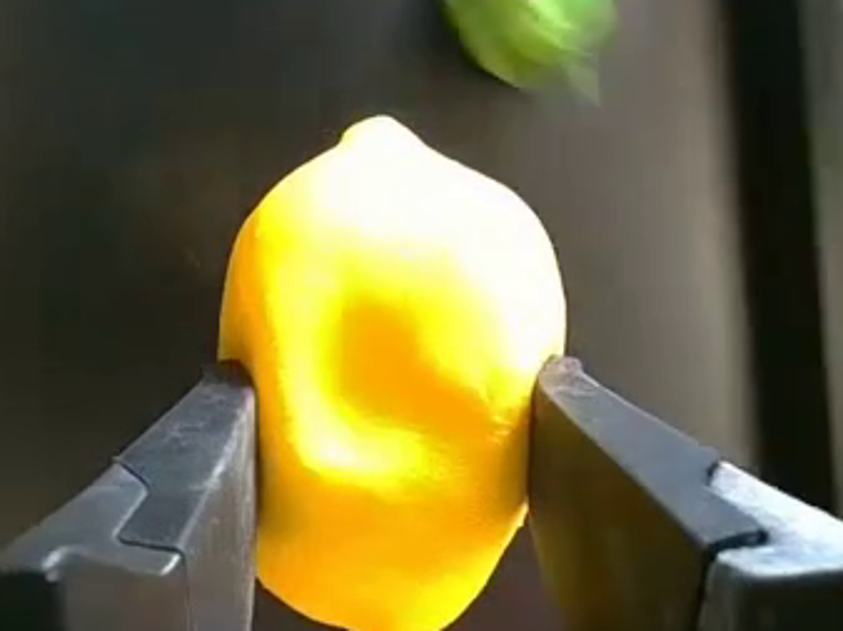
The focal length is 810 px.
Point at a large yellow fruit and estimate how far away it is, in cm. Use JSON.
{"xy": [395, 285], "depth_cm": 9.7}
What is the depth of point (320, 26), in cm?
18.6
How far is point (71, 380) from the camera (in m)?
0.168
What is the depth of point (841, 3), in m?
0.220
